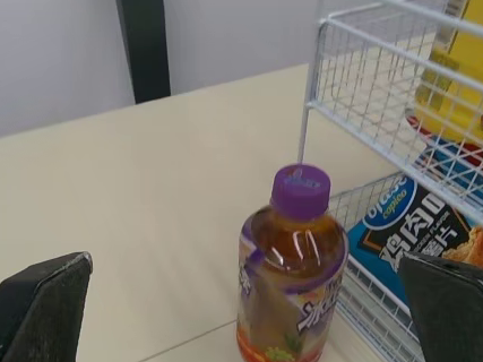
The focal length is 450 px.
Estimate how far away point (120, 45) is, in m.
0.727
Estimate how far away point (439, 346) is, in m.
0.086
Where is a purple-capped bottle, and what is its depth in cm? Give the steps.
Pixel: (292, 244)
Edge pixels: (240, 259), (339, 282)
Size in the image = sqrt((339 - 240)**2 + (282 - 259)**2) = 102 px
Physical size ~ 5.7 cm
Depth = focal length * physical size / size in the image = 450 * 5.7 / 102 = 25.1 cm
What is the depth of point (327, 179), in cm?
23.1
